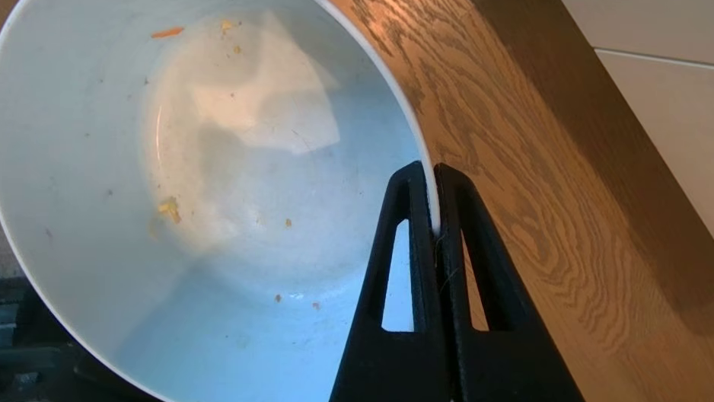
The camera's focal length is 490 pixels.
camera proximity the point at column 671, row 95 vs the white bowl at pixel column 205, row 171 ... the white bowl at pixel column 205, row 171
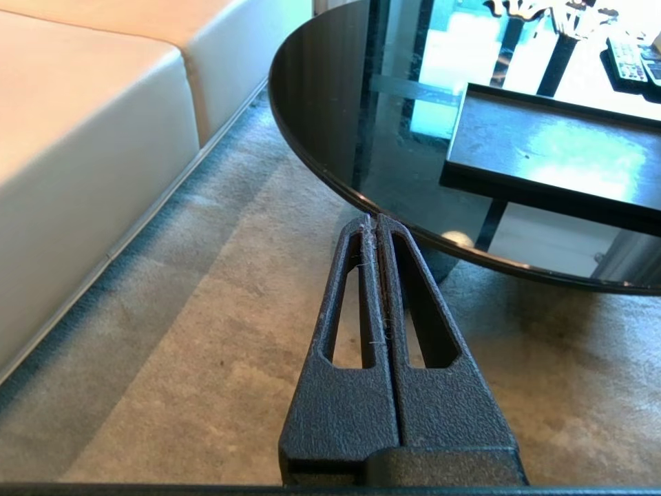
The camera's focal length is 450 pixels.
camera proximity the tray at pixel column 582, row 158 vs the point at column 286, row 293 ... the tray at pixel column 582, row 158
